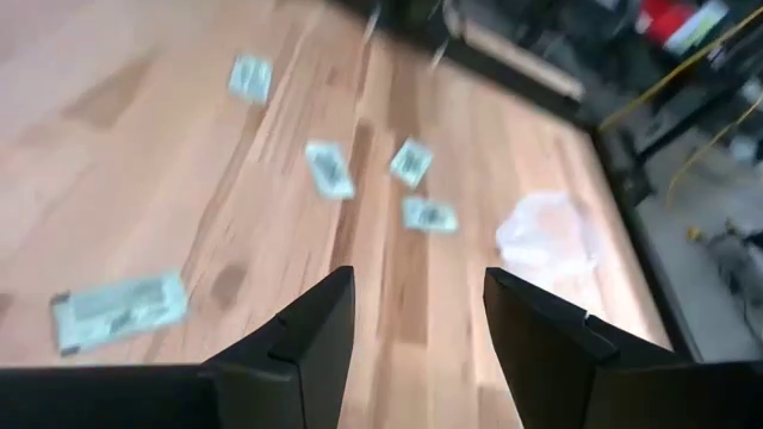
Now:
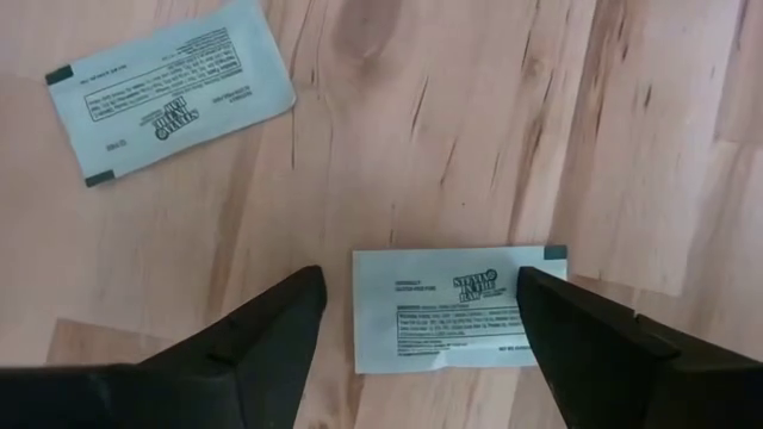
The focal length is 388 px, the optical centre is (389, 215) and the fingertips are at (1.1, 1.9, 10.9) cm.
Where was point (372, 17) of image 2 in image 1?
[230, 282]
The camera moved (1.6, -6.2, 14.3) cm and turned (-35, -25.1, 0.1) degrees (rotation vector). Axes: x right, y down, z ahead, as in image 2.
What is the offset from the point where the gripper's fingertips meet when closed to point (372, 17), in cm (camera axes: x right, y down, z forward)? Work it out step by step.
Match in image 1: (230, 282)
Lens distortion: small, but there's too little parallax to triangulate reliably
Depth by eye ≈ 10.7 cm
Right of the camera = (x - centre x) · depth / focal length = (372 - 389) · 10.7 / 388 = -0.5 cm
Down from the camera = (y - centre y) · depth / focal length = (17 - 215) · 10.7 / 388 = -5.5 cm
Offset = (right, down, depth) - fingertips = (-0.5, -5.5, 10.7) - (1.1, 1.9, 10.9) = (-1.6, -7.4, -0.2) cm
Between the fingers? no
